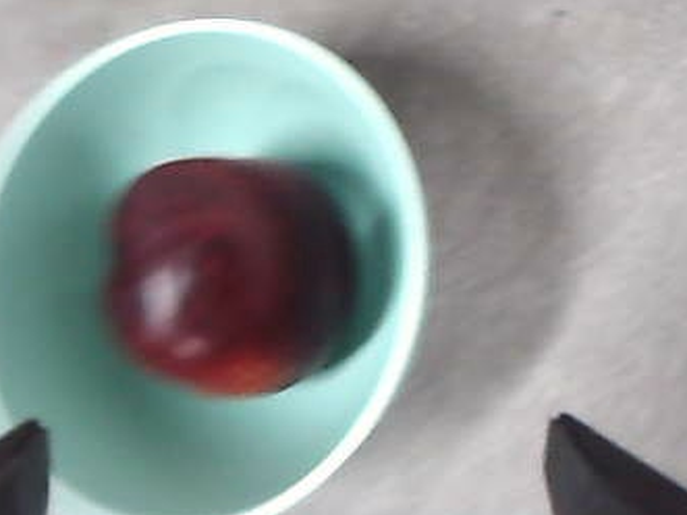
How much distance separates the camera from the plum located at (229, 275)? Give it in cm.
21.1 cm
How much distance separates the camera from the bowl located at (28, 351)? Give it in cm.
25.6 cm
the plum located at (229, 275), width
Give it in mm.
63 mm
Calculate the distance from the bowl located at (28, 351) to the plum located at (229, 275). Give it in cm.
7.7 cm
